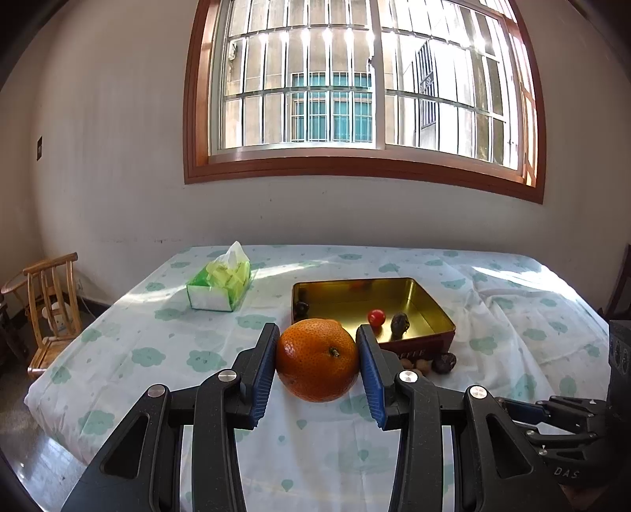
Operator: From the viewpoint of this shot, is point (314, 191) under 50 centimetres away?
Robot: no
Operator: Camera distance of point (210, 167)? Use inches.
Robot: The camera is 31.7 inches from point (210, 167).
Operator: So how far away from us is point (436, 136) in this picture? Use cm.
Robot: Close to 87.4 centimetres.
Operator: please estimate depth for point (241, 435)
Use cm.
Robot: Somewhere near 20.9 centimetres.
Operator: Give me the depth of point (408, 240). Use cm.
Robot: Around 84.7 centimetres.
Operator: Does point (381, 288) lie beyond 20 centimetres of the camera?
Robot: yes
